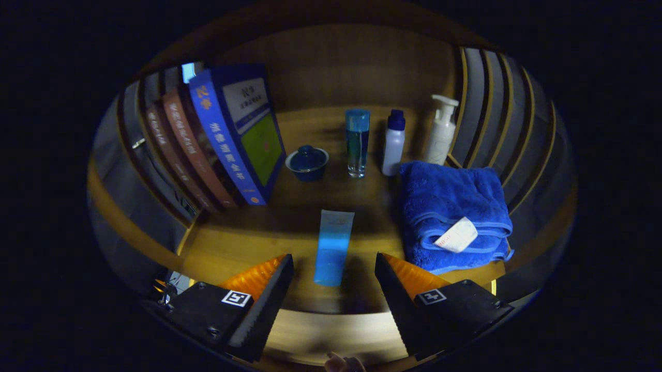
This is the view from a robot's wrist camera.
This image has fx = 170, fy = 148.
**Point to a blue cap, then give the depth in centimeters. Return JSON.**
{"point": [396, 121], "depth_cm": 24.9}

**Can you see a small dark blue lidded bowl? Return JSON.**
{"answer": true}

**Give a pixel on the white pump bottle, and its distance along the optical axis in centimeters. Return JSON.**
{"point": [441, 129], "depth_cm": 22.4}

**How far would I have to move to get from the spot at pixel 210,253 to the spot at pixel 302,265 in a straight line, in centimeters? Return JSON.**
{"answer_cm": 17.2}

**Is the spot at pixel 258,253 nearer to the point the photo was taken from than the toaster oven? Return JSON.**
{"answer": null}

